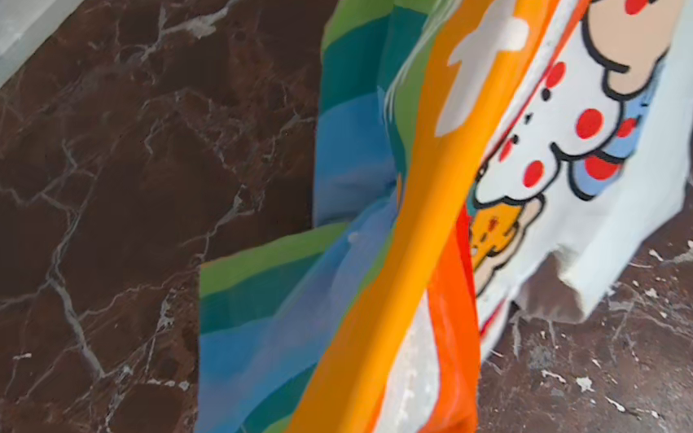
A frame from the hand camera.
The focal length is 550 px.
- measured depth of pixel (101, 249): 15.2in
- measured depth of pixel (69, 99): 16.8in
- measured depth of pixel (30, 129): 16.3in
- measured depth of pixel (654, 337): 15.6in
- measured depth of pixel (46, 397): 13.6in
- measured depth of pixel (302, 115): 17.3in
